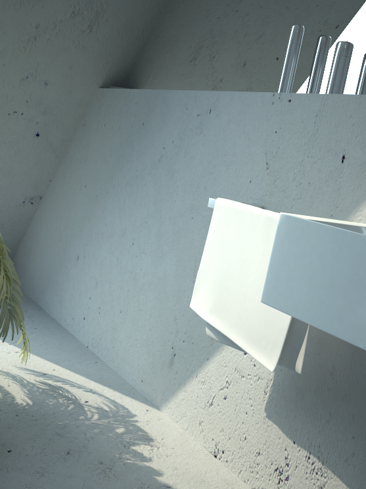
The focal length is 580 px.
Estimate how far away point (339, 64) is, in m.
1.703
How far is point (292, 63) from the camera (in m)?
1.875
